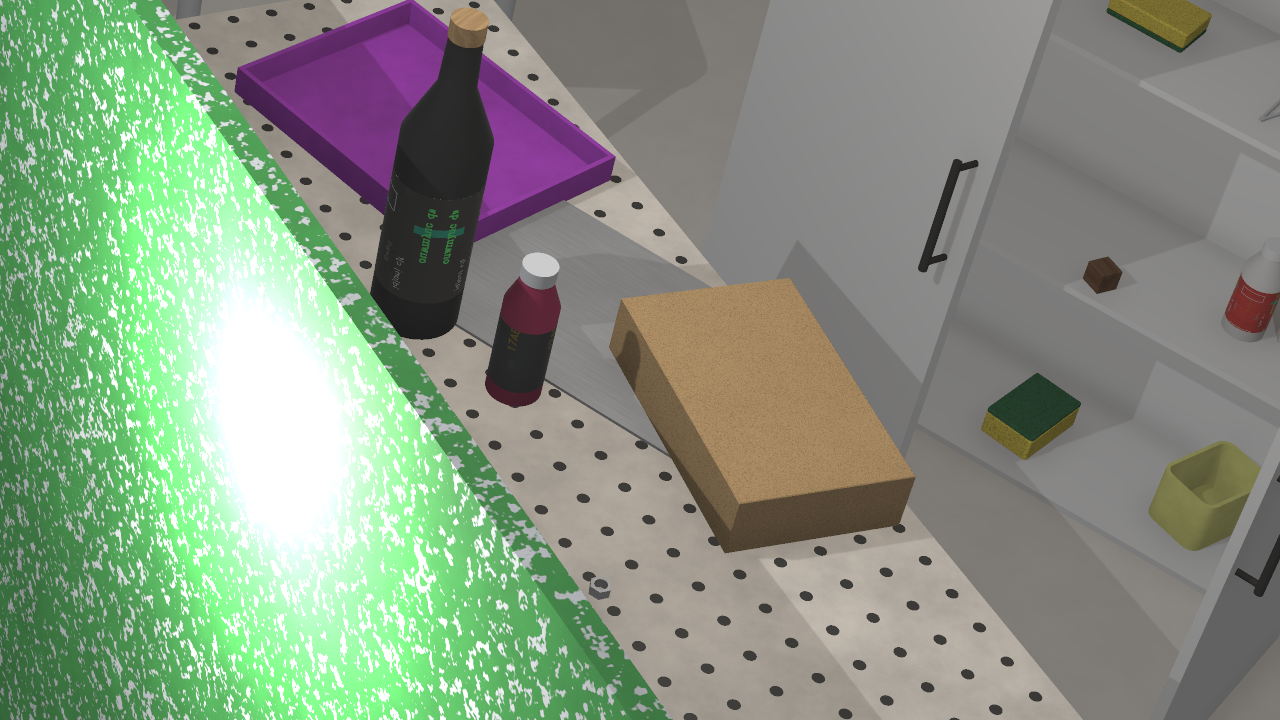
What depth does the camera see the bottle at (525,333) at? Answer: Roughly 2.54 metres
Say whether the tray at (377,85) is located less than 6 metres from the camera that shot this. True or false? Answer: True
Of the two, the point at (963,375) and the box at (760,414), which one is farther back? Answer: The point at (963,375)
